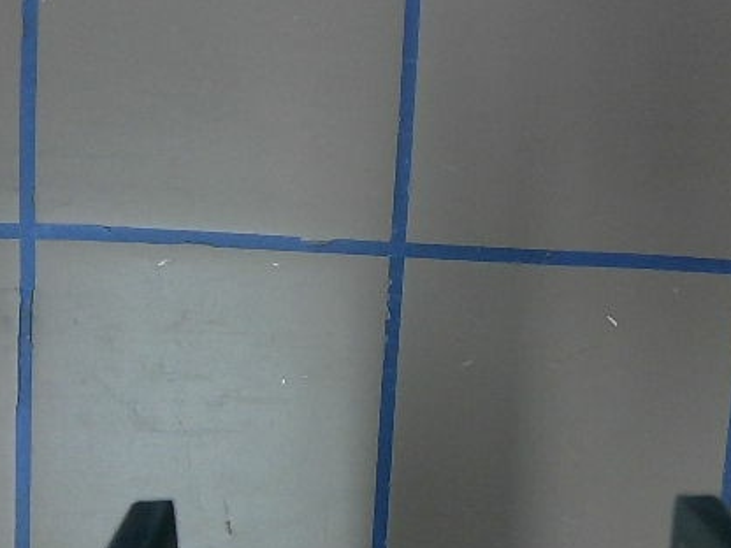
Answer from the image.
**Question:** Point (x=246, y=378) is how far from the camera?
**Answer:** 54.5 centimetres

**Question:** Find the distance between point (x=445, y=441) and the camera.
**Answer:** 55.3 centimetres

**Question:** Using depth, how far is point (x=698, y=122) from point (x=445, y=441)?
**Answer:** 27.0 centimetres

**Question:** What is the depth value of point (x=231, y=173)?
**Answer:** 53.7 centimetres

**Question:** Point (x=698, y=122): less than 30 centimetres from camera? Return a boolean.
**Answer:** False

